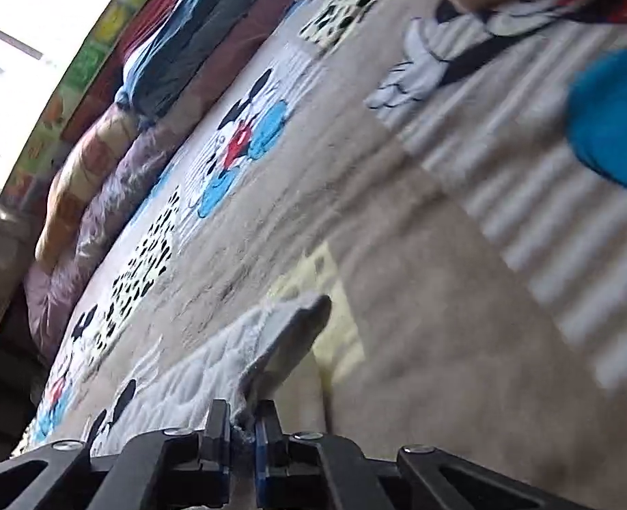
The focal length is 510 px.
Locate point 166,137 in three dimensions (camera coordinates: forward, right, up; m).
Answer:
(1.133, -0.337, 0.278)

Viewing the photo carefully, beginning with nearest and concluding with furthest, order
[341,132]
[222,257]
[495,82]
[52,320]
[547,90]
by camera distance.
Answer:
[547,90] → [495,82] → [341,132] → [222,257] → [52,320]

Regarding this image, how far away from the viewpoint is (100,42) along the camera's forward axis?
1394mm

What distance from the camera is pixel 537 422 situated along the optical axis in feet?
0.484

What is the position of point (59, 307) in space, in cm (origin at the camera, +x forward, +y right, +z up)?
(133.9, -73.1, -14.7)

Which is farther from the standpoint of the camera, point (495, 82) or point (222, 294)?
point (222, 294)

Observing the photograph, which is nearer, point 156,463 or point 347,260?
point 156,463

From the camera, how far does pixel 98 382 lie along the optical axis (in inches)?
25.07

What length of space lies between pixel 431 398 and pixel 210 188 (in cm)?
53.2

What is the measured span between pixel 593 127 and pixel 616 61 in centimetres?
3.8

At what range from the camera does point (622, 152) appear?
0.170m

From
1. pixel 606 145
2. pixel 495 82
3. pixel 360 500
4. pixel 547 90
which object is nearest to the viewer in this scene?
pixel 360 500

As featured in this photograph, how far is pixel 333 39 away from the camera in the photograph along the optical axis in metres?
0.563

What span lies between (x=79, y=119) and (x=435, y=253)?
5.137 feet

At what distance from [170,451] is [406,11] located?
0.446 metres

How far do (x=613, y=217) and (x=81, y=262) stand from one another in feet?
4.342

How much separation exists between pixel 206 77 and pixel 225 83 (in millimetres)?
54

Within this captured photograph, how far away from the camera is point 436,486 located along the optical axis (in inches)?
2.85

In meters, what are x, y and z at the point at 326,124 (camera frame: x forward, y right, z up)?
(0.434, 0.013, 0.113)

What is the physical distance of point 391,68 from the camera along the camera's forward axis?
397mm

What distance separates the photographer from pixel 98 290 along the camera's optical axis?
3.487 feet

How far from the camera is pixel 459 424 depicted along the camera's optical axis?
0.174 meters

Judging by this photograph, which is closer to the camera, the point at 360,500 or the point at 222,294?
the point at 360,500
